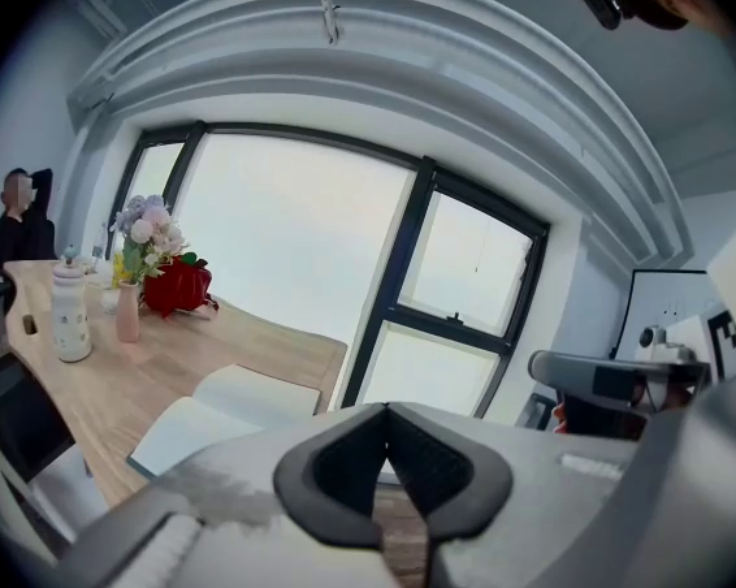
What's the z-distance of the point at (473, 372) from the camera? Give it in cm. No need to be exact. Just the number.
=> 111
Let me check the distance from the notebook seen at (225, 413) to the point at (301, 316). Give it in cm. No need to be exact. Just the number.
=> 84
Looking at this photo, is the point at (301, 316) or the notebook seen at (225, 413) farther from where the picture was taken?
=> point at (301, 316)
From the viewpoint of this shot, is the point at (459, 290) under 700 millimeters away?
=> no
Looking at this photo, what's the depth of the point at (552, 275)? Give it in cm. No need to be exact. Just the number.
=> 89
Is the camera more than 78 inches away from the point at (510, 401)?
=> no
